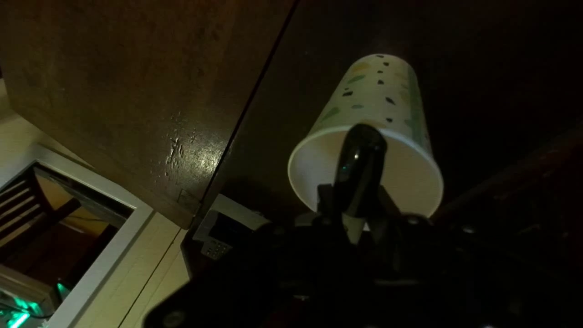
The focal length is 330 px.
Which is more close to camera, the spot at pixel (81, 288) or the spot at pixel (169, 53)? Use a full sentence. Measured from the camera, the closer of the spot at pixel (81, 288) and the spot at pixel (169, 53) is the spot at pixel (169, 53).
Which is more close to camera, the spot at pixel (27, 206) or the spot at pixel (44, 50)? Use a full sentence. Measured from the camera, the closer of the spot at pixel (27, 206) and the spot at pixel (44, 50) is the spot at pixel (44, 50).
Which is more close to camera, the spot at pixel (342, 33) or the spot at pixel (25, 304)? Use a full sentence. Measured from the camera, the closer of the spot at pixel (342, 33) and the spot at pixel (25, 304) is the spot at pixel (342, 33).
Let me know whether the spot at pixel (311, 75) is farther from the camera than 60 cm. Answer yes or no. No
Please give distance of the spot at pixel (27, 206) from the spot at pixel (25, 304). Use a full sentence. A straight line from the spot at pixel (27, 206) to the spot at pixel (25, 304) would be 35.1 cm long.
